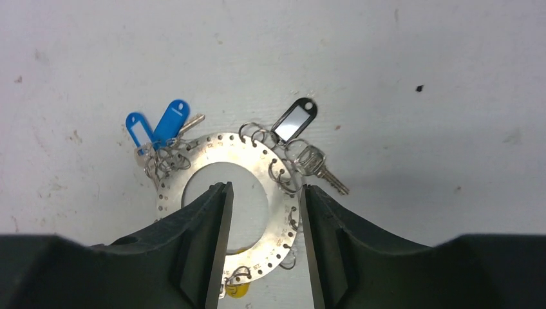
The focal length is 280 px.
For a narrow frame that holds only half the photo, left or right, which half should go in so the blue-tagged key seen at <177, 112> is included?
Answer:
left
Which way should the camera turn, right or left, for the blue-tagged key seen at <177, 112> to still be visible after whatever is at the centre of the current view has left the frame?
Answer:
left
